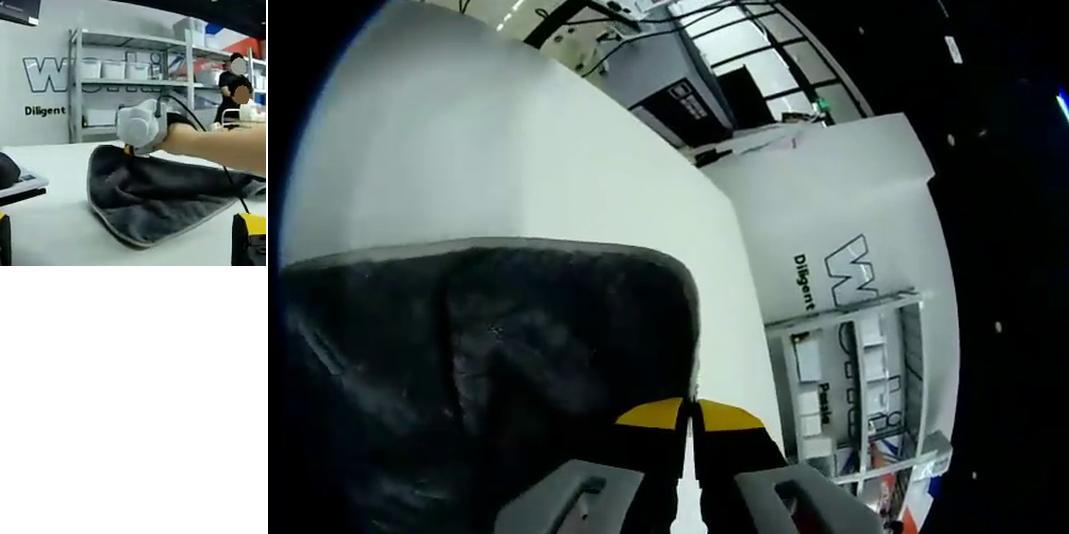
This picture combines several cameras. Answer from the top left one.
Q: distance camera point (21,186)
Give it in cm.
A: About 24.6cm.
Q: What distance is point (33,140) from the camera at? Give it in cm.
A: About 275.4cm.
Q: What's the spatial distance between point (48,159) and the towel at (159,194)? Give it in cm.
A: About 59.3cm.
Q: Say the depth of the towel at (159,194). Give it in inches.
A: About 18.9in.
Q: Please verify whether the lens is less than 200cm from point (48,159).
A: Yes.
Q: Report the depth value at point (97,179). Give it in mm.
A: About 501mm.
